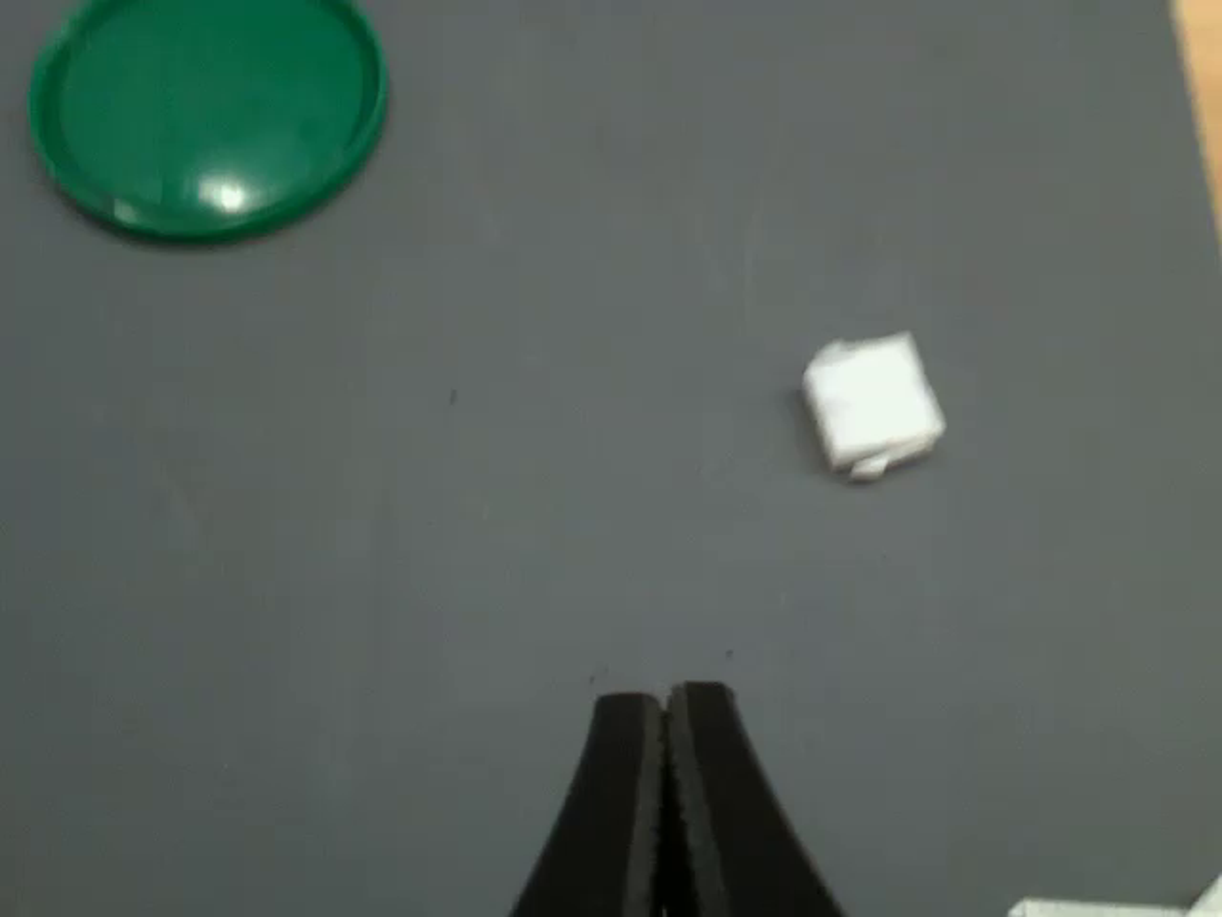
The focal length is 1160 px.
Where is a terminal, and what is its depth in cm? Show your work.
Pixel: (873, 405)
Endpoints: (816, 425), (926, 381)
Apparent span = sqrt((926 - 816)**2 + (425 - 381)**2) = 118 px
Physical span ~ 2.6 cm
Distance from the camera = focal length * physical span / apparent span = 1160 * 2.6 / 118 = 25.6 cm
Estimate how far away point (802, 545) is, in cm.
25.4
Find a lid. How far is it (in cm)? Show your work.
Pixel: (210, 113)
Endpoints: (29, 121), (384, 121)
Apparent span = 384 - 29 = 355 px
Physical span ~ 8.6 cm
Distance from the camera = focal length * physical span / apparent span = 1160 * 8.6 / 355 = 28.1 cm
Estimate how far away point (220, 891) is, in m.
0.229
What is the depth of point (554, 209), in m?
0.286
